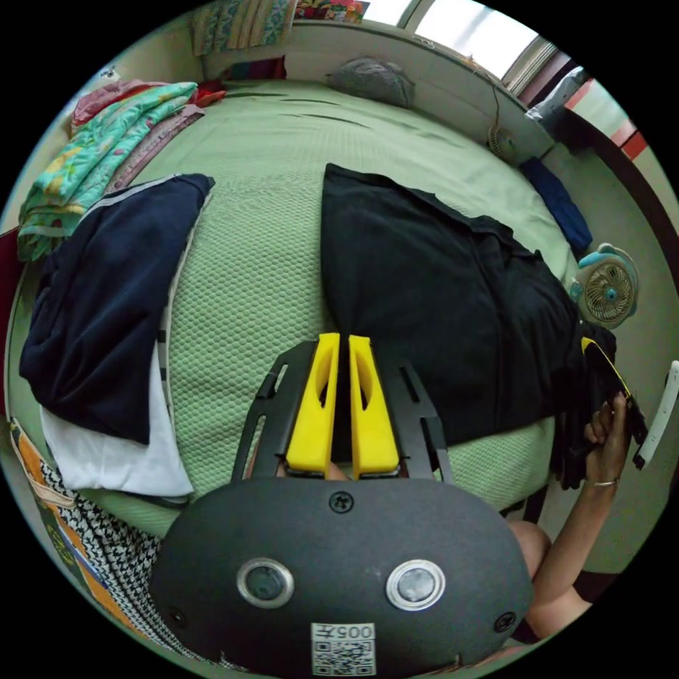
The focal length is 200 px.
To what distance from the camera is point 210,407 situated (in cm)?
15.6

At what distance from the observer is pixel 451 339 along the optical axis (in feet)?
0.729

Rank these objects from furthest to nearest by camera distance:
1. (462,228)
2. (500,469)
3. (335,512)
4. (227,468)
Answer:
(462,228), (500,469), (227,468), (335,512)

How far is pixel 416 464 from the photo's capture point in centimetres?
5.9

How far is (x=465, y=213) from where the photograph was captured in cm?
30.0

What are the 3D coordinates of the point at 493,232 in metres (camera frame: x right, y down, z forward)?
(0.291, -0.208, 0.290)

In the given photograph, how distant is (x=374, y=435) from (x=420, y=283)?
0.213m

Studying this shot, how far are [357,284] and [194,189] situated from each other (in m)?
0.221

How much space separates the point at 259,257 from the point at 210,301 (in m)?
0.066

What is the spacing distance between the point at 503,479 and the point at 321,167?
1.784 feet

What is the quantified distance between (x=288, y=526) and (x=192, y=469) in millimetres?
182

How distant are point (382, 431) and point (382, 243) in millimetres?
229

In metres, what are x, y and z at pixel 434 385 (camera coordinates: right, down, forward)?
(0.104, 0.050, 0.205)

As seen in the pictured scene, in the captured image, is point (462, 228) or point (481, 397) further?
point (462, 228)

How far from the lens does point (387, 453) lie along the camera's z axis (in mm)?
64

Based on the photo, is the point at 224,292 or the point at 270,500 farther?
the point at 224,292

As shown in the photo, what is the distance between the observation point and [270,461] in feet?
0.196

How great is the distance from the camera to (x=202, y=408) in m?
0.155

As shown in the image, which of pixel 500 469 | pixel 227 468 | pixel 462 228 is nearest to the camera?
pixel 227 468

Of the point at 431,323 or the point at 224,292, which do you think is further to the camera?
the point at 431,323

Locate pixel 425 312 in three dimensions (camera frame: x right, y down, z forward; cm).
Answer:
(10.1, -3.3, 22.6)

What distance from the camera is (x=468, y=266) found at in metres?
0.265

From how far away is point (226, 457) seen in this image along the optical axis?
152 mm
